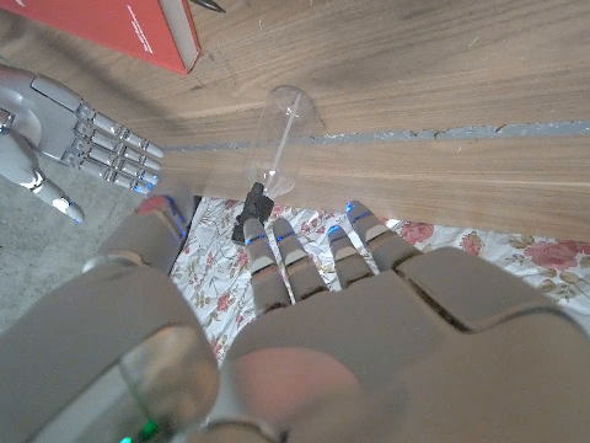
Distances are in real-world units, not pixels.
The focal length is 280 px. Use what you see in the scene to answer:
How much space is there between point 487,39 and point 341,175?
284mm

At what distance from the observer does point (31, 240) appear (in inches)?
28.96

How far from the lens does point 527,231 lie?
16.75 inches

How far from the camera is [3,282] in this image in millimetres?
705

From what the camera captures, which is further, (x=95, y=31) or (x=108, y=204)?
(x=108, y=204)

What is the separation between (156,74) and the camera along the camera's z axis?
39.2cm

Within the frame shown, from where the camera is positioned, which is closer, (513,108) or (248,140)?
(513,108)

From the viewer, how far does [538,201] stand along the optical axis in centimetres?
34.8

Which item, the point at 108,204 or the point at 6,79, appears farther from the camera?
the point at 108,204

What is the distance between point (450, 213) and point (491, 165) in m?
0.151

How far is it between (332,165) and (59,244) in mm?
779

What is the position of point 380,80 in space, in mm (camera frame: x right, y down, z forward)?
(84, -126, 268)

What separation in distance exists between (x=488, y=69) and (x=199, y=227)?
0.853m

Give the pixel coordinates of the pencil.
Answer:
[208,5]

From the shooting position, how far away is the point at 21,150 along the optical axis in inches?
13.28

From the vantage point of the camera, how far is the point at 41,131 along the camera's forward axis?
1.192 feet

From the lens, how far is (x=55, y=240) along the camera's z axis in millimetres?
770

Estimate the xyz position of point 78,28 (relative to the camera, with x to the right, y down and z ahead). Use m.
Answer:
(-0.219, -0.179, 0.295)
